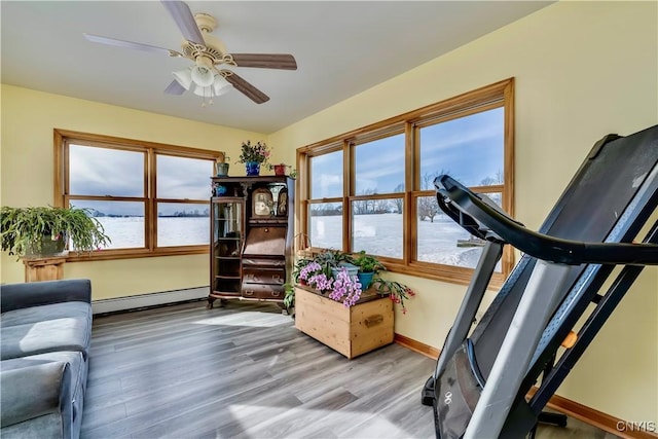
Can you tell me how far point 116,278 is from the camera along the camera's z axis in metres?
3.70

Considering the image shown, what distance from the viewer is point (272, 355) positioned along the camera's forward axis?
2598 mm

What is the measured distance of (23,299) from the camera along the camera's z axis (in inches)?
92.4

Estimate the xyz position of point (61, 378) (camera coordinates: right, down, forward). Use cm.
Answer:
(-109, 65, 117)

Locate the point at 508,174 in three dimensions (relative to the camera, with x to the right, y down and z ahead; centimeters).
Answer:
(131, -33, 211)

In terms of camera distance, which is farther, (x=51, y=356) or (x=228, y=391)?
(x=228, y=391)

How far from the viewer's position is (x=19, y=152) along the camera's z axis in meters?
3.14

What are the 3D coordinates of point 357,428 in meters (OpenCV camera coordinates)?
(0.17, 1.23, 1.71)

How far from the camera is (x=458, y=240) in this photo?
251 centimetres

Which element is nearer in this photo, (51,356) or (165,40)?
(51,356)

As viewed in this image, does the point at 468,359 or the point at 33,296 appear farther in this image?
the point at 33,296

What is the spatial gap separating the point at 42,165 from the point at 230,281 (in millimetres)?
2558

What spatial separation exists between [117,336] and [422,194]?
11.1 feet

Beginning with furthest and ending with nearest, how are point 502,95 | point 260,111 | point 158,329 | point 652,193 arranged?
1. point 260,111
2. point 158,329
3. point 502,95
4. point 652,193

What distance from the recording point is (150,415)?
71.2 inches

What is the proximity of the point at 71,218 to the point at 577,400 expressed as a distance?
4201 millimetres

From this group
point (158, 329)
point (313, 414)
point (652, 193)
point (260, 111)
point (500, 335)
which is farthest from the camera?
point (260, 111)

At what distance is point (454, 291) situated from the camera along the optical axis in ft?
7.95

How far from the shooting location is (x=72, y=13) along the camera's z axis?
6.50ft

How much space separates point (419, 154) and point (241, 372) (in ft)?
8.18

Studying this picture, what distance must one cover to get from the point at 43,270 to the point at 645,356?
4616 mm

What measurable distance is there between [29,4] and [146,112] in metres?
2.03

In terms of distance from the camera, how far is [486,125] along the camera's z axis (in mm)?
2340
